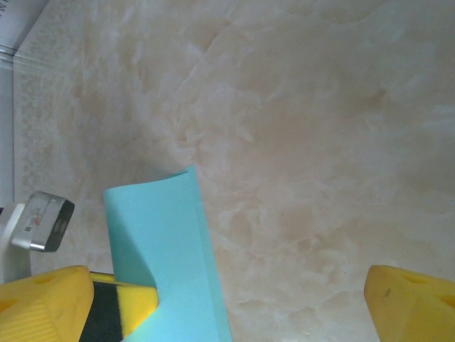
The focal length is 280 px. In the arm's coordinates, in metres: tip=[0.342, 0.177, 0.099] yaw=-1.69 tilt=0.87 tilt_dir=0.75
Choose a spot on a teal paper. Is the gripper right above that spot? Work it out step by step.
Teal paper: pixel (157, 224)
Spot straight below the gripper: (332, 243)
Gap right in the image ≈ -0.151 m
Gap up in the image ≈ 0.001 m
Image right, in the arm's axes = (cos(yaw), sin(yaw)) = (cos(-1.69), sin(-1.69)) = (-0.119, -0.993)
Image up, in the arm's axes = (-sin(yaw), cos(yaw)) = (0.993, -0.119)
Move = gap right * image right + gap up * image up = -0.151 * (-0.119, -0.993) + 0.001 * (0.993, -0.119) = (0.019, 0.150) m
Goal = tip + move = (0.342, 0.177) + (0.019, 0.150) = (0.361, 0.327) m
Distance to move = sqrt(0.019^2 + 0.150^2) = 0.151 m
Lined up (within 0.02 m)? 0.151 >= 0.02, so no
